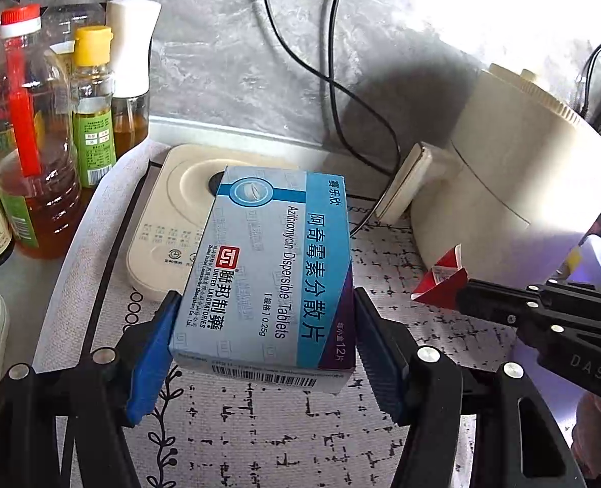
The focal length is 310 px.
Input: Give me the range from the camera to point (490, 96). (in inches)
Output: 10.6 in
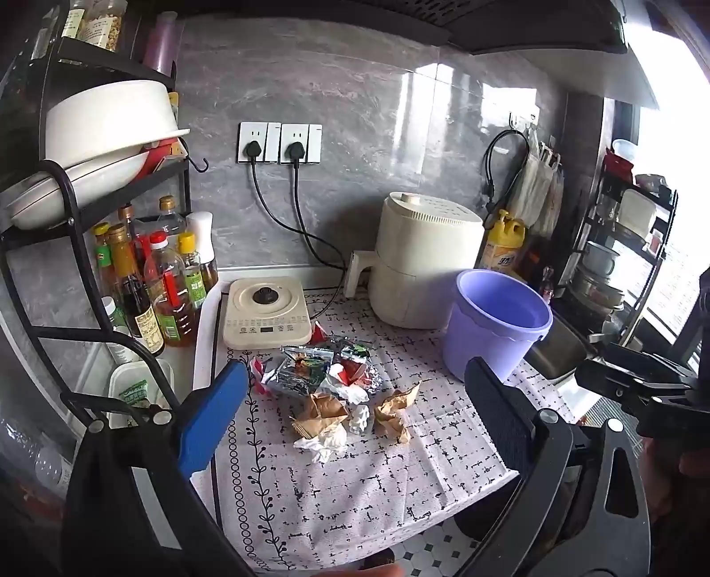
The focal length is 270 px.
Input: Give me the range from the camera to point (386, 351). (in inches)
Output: 20.5 in
